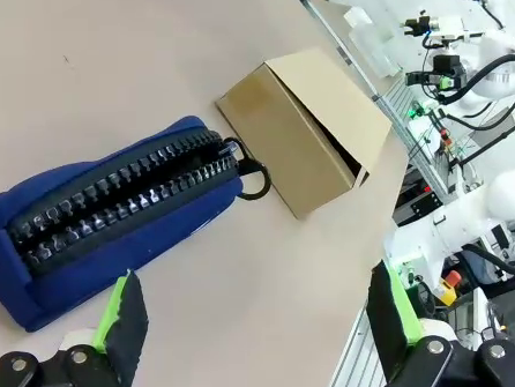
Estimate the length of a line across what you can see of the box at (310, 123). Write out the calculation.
Actual size ≈ 18.1 cm
Edges: (266, 61), (356, 187)
Apparent size = √((356 - 266)² + (187 - 61)²) = 155 px
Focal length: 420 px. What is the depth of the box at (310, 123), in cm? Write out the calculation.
Depth = focal length × actual size / apparent size = 420 × 18.1 / 155 = 49.0 cm
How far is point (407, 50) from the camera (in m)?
3.09
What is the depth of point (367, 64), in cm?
205.1
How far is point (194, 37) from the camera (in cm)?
58.0
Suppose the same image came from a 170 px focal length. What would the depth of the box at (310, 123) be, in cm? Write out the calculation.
Depth = focal length × actual size / apparent size = 170 × 18.1 / 155 = 19.9 cm
